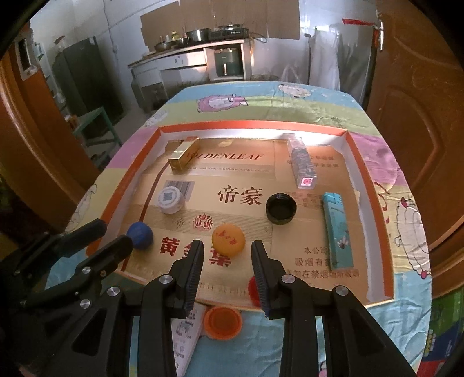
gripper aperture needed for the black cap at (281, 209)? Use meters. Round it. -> Approximately 0.03 m.
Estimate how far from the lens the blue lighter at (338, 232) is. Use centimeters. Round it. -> Maybe 14 cm.
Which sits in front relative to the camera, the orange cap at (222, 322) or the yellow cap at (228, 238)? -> The orange cap is closest.
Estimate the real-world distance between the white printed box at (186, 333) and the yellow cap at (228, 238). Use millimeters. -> It's about 94 mm.
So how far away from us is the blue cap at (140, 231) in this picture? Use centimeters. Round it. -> The camera is 17 cm from the blue cap at (140, 231).
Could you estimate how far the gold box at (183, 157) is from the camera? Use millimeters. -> Roughly 227 mm from the viewpoint.
